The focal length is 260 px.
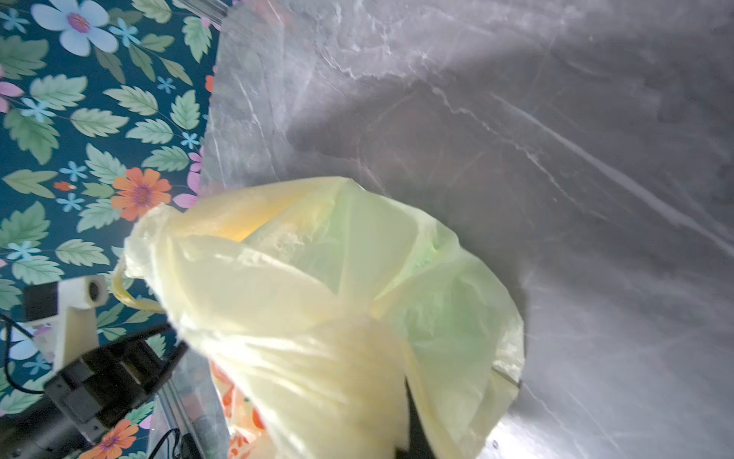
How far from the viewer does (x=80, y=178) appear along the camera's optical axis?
463 mm

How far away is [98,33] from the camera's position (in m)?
0.444

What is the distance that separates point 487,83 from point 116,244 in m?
0.705

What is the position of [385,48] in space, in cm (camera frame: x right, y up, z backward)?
(0.3, 15.4, -24.4)

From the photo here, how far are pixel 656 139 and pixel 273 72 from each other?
410mm

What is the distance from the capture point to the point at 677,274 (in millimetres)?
122

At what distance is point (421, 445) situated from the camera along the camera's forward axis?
64 mm

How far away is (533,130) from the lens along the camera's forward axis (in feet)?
0.536

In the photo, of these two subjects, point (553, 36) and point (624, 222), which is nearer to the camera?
point (624, 222)

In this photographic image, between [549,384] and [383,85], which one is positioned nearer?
[549,384]

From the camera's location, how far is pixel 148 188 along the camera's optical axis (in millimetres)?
534

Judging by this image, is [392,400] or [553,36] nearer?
[392,400]

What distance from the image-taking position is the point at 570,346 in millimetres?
145

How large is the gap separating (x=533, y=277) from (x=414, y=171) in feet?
0.367

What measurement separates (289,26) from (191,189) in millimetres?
431

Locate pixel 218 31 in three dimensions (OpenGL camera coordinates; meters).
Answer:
(-0.362, 0.394, -0.568)

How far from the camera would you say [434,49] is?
0.211m

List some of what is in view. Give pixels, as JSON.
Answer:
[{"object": "bag", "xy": [317, 318]}]
